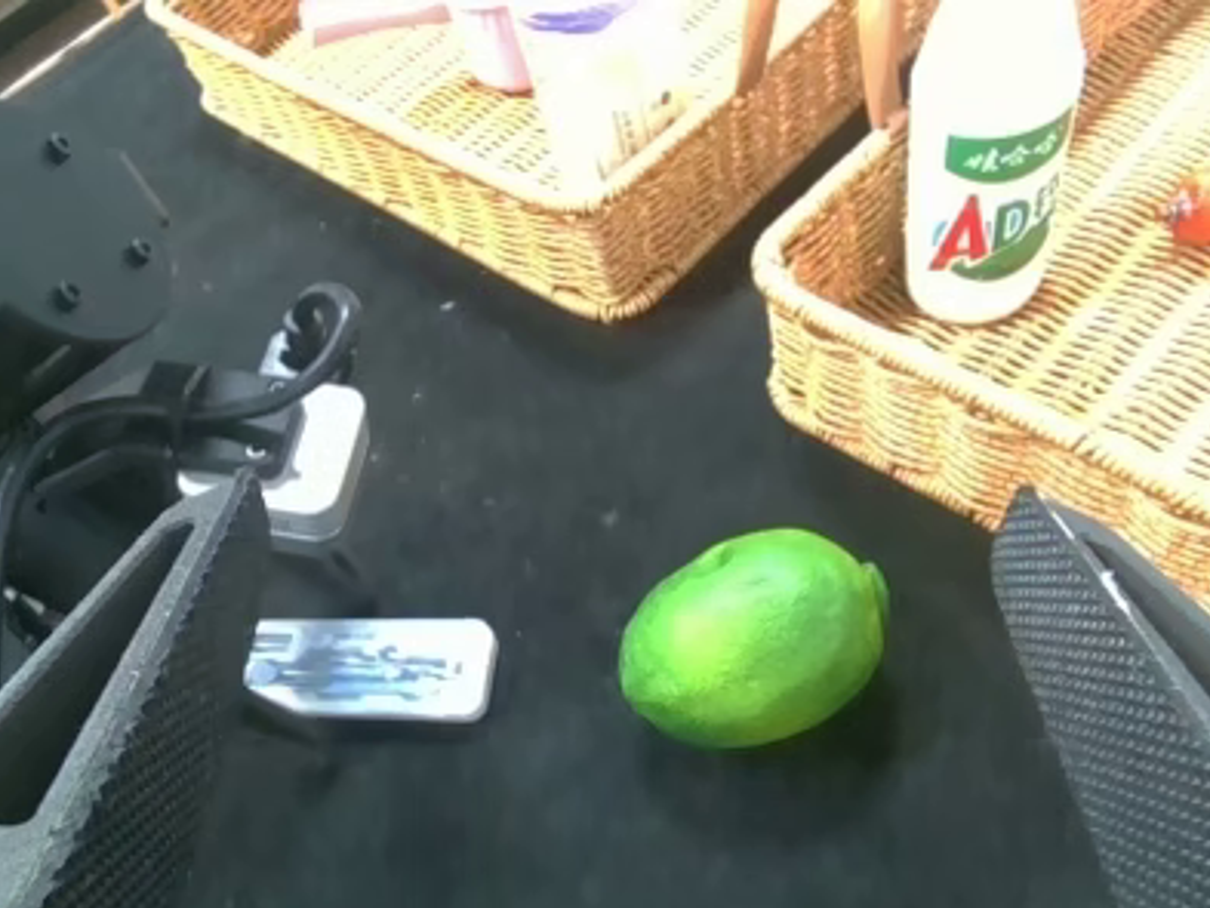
What does the lime measure across? Answer in a sentence.
Answer:
The lime is approximately 82 millimetres in width.
what is distance of the lime to the camera
Answer in a sentence.
Answer:
The z-distance from the camera to the lime is 287 millimetres.
